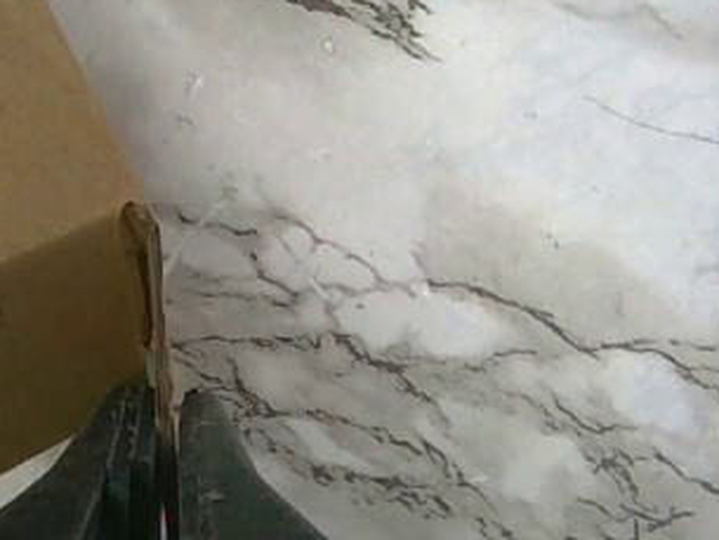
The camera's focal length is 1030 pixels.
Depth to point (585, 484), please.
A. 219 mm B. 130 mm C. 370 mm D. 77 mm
A

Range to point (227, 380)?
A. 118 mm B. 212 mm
B

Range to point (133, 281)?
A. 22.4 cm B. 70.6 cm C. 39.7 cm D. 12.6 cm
D

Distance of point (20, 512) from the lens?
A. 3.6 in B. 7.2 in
A

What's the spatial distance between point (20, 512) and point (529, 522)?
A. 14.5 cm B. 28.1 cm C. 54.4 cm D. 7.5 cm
A

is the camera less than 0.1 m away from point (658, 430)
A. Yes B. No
B

